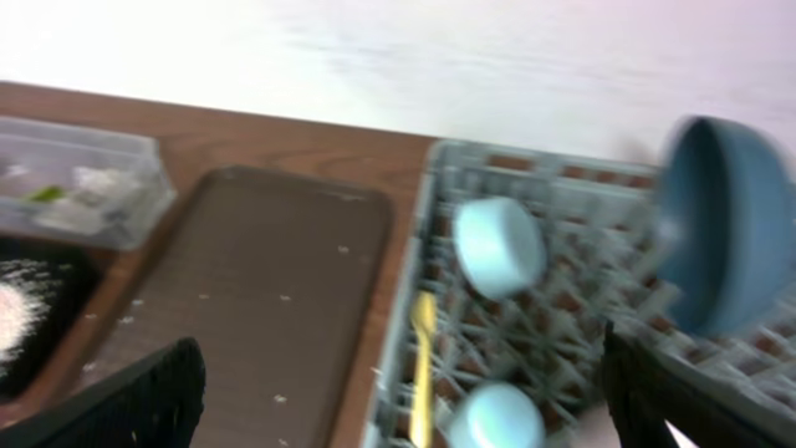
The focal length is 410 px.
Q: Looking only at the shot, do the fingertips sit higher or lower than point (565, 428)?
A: The fingertips are higher in the shot.
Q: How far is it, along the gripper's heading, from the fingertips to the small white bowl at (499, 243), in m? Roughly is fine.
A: About 0.30 m along the axis.
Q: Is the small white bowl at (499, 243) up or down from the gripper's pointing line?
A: The gripper should go down.
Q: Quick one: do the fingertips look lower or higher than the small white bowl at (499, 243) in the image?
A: In the image, the fingertips appear lower than the small white bowl at (499, 243).
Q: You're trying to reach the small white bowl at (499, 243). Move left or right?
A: Pretty sure it's right.
